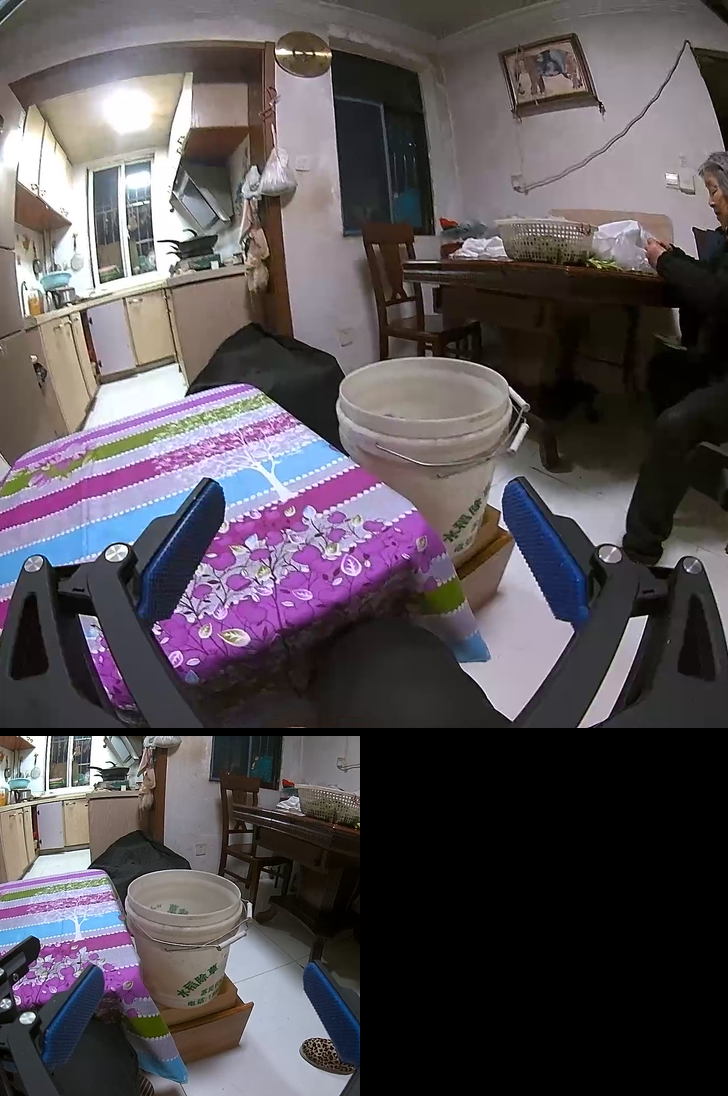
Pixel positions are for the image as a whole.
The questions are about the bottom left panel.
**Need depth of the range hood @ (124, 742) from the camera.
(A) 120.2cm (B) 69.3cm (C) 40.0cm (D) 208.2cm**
D

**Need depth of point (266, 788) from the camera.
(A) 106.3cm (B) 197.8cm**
B

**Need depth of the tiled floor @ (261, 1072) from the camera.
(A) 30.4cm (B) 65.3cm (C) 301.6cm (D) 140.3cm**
B

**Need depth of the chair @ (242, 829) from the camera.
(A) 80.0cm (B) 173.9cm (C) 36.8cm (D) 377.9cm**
B

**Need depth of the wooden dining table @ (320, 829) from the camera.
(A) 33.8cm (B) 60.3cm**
B

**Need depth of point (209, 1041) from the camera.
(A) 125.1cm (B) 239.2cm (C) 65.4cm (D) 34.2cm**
C

